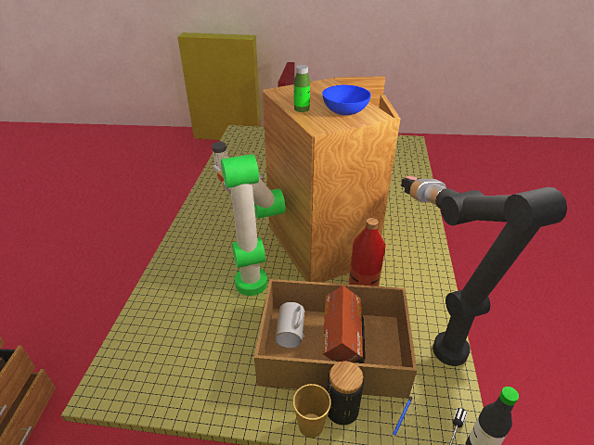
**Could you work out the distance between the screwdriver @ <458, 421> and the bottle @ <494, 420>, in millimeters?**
around 153 mm

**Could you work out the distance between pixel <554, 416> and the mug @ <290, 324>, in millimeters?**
around 1279 mm

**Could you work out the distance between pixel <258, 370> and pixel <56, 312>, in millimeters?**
around 1530 mm

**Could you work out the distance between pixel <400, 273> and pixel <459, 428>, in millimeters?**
around 512 mm

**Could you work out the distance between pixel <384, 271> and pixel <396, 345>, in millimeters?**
around 293 mm

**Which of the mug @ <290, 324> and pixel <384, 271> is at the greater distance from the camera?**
pixel <384, 271>

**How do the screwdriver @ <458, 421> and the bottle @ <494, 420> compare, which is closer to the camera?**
the bottle

